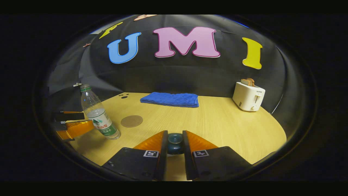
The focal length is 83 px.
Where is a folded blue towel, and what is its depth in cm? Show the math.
Pixel: (170, 99)
Opposite edges: (142, 97), (198, 101)
Apparent span = sqrt((198 - 142)^2 + (101 - 97)^2) = 56 px
Real span: about 33.4 cm
Distance from the camera = focal length * real span / apparent span = 83 * 33.4 / 56 = 49.5 cm
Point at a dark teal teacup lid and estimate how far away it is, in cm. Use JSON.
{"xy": [175, 142], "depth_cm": 11.5}
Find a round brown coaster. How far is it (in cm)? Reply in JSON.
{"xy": [132, 121], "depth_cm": 30.4}
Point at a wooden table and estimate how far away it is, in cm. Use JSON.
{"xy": [218, 119], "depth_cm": 30.8}
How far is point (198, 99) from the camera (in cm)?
51.8
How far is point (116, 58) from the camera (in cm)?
40.2
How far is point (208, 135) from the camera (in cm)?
23.5
